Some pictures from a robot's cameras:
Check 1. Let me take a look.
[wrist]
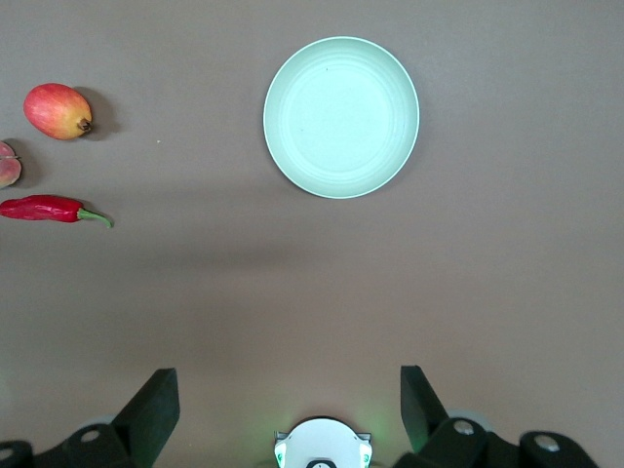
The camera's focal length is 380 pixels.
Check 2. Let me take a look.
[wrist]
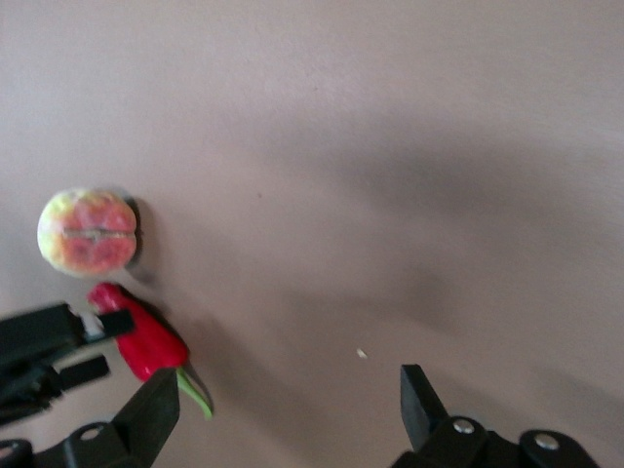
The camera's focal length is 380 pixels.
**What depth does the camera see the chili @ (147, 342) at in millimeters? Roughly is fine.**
316

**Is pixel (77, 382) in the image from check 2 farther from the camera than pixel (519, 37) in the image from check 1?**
no

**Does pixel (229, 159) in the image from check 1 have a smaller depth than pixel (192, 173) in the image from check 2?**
no

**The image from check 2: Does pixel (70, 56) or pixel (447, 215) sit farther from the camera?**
pixel (70, 56)

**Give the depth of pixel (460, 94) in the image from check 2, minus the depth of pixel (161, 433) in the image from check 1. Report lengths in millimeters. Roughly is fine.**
53

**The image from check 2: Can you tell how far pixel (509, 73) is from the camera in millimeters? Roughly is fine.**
173

